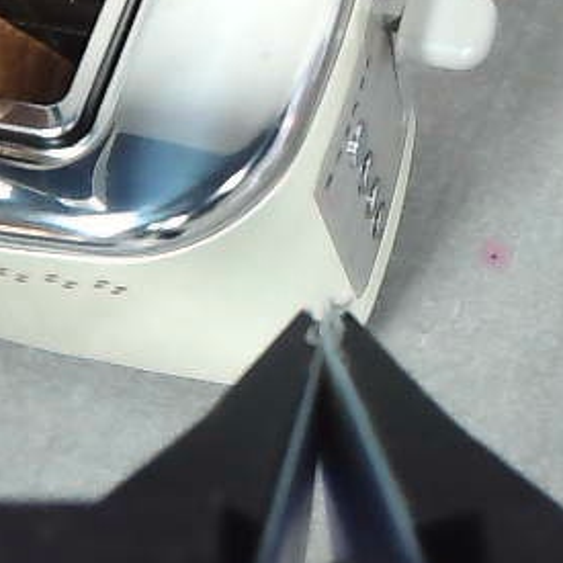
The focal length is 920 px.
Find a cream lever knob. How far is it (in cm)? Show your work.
Location: (447, 21)
Edges: (403, 14), (495, 37)
Apparent size = sqrt((495 - 403)^2 + (37 - 14)^2) = 95 px
Actual size ≈ 2.8 cm
Distance from the camera = focal length * actual size / apparent size = 920 * 2.8 / 95 = 27.1 cm
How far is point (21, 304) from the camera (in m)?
0.288
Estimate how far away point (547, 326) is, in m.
0.364
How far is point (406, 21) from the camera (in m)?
0.272
